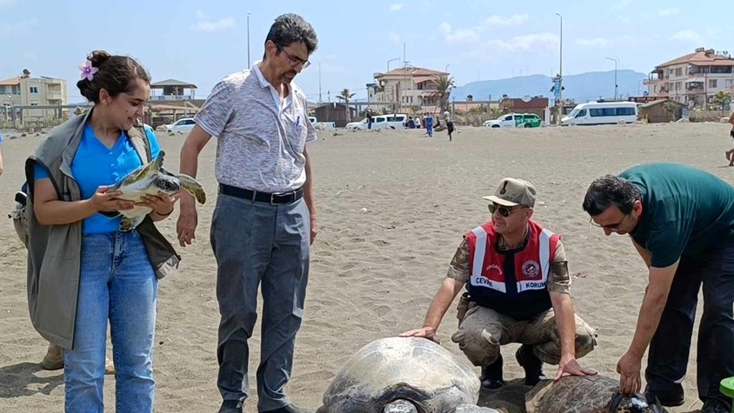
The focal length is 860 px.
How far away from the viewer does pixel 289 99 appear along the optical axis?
427 cm

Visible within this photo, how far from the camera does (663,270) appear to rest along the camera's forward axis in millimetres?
3856

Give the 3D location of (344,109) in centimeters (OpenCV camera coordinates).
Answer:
(-166, -730, 6556)

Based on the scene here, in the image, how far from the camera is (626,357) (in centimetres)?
397

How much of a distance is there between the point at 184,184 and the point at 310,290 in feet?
12.4

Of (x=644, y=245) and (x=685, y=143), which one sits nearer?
(x=644, y=245)

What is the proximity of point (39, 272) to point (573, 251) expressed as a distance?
5.97 meters

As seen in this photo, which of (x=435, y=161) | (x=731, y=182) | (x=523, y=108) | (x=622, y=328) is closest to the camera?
(x=622, y=328)

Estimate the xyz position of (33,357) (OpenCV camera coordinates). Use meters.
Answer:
(-2.13, 0.97, 5.59)

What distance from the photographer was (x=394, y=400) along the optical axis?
397cm

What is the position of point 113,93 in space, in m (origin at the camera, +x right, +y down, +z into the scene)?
(-0.95, -0.43, 3.30)

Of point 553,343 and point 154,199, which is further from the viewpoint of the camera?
point 553,343

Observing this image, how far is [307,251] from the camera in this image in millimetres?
4343

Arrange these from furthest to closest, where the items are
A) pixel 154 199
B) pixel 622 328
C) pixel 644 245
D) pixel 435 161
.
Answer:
1. pixel 435 161
2. pixel 622 328
3. pixel 644 245
4. pixel 154 199

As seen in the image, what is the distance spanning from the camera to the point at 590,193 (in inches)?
149

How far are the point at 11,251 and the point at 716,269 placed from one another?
7057 mm

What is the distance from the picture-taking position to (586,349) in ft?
15.2

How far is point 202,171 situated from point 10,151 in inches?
426

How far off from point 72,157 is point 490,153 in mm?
21193

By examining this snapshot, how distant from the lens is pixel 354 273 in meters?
7.71

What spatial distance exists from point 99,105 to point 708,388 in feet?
10.6

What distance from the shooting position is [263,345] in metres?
4.39

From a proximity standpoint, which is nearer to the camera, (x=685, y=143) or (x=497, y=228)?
(x=497, y=228)
